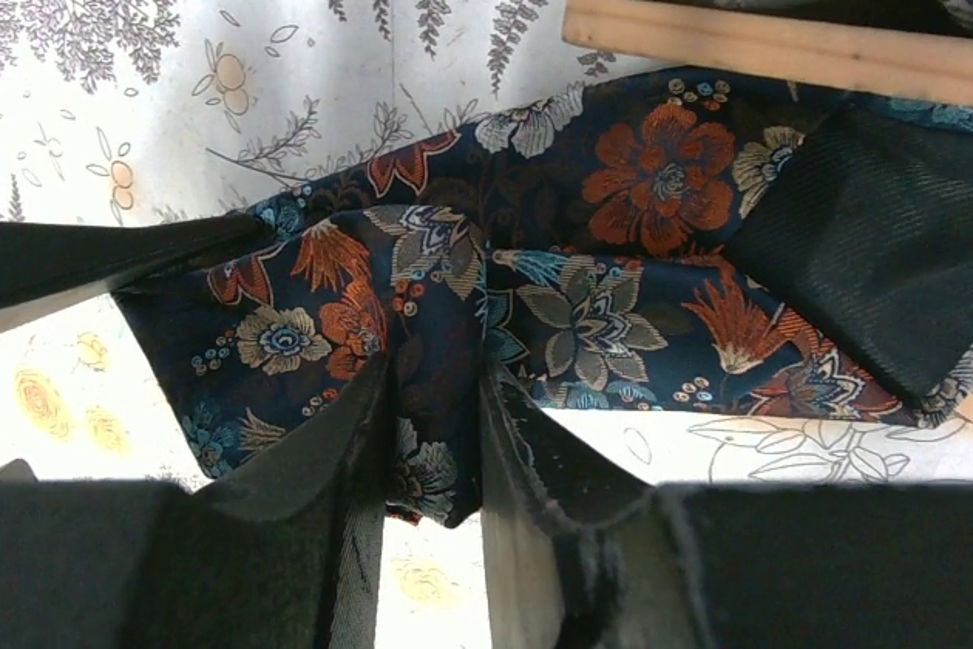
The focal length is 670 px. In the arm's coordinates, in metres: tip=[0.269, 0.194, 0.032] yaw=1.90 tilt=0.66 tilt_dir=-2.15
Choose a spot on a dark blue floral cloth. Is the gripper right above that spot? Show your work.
Dark blue floral cloth: pixel (513, 243)
Spot straight below the gripper: (487, 318)
Offset right in the image ≈ 0.011 m
Offset up in the image ≈ 0.025 m
Image right, in the arm's axes = (cos(yaw), sin(yaw)) = (cos(1.90), sin(1.90)) = (-0.323, 0.946)
Image up, in the arm's axes = (-sin(yaw), cos(yaw)) = (-0.946, -0.323)
Move = offset right × image right + offset up × image up = 0.011 × (-0.323, 0.946) + 0.025 × (-0.946, -0.323) = (-0.027, 0.002) m
Target = tip + move = (0.269, 0.194) + (-0.027, 0.002) = (0.242, 0.196) m
Distance to move = √((-0.027)² + 0.002²) = 0.027 m
Lined up (within 0.02 m)? 0.027 ≥ 0.02, so no
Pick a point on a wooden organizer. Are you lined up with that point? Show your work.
Wooden organizer: pixel (859, 42)
Spot straight below the gripper: (487, 318)
Offset right in the image ≈ 0.067 m
Offset up in the image ≈ 0.069 m
Image right, in the arm's axes = (cos(yaw), sin(yaw)) = (cos(1.90), sin(1.90)) = (-0.323, 0.946)
Image up, in the arm's axes = (-sin(yaw), cos(yaw)) = (-0.946, -0.323)
Move = offset right × image right + offset up × image up = 0.067 × (-0.323, 0.946) + 0.069 × (-0.946, -0.323) = (-0.087, 0.041) m
Target = tip + move = (0.269, 0.194) + (-0.087, 0.041) = (0.182, 0.235) m
Distance to move = √((-0.087)² + 0.041²) = 0.096 m
Lined up (within 0.02 m)? 0.096 ≥ 0.02, so no
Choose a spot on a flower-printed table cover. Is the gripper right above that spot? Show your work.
Flower-printed table cover: pixel (64, 65)
Spot straight below the gripper: (487, 318)
Offset right in the image ≈ -0.146 m
Offset up in the image ≈ 0.061 m
Image right, in the arm's axes = (cos(yaw), sin(yaw)) = (cos(1.90), sin(1.90)) = (-0.323, 0.946)
Image up, in the arm's axes = (-sin(yaw), cos(yaw)) = (-0.946, -0.323)
Move = offset right × image right + offset up × image up = -0.146 × (-0.323, 0.946) + 0.061 × (-0.946, -0.323) = (-0.011, -0.158) m
Target = tip + move = (0.269, 0.194) + (-0.011, -0.158) = (0.258, 0.036) m
Distance to move = √((-0.011)² + (-0.158)²) = 0.158 m
Lined up (within 0.02 m)? 0.158 ≥ 0.02, so no
